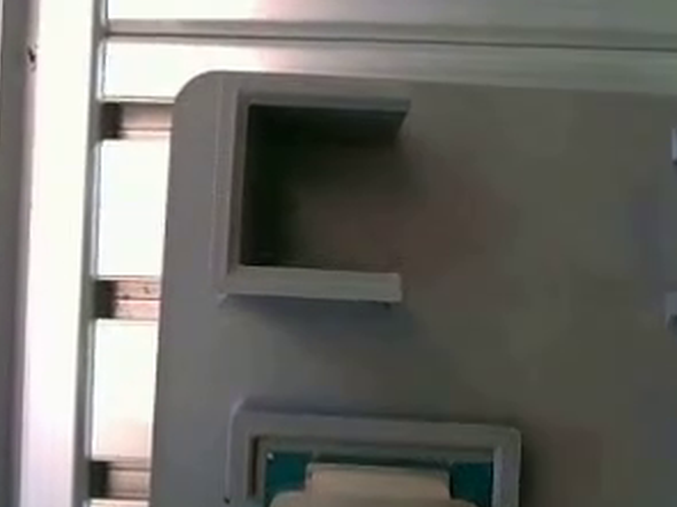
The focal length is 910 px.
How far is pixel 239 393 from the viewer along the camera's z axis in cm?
19.4

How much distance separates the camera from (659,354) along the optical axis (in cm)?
19.7

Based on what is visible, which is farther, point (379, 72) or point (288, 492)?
point (379, 72)

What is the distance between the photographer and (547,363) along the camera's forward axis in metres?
0.20

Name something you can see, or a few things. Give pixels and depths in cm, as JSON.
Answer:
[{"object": "grey plastic fixture", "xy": [604, 446], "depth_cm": 19.6}]

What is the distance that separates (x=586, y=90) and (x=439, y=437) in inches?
3.17

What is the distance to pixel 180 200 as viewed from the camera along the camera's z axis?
7.72 inches

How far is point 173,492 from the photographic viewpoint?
193 millimetres

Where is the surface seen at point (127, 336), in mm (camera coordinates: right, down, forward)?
(-47, 18, 200)

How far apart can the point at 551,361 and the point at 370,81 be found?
71 millimetres

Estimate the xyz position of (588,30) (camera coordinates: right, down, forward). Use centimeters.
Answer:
(5.6, -5.0, 20.6)

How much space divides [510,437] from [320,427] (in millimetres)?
38

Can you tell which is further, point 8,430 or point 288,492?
point 8,430

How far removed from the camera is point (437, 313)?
7.71 inches

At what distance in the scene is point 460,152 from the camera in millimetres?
197

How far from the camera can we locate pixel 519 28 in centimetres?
20.5

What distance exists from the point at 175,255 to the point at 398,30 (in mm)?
70
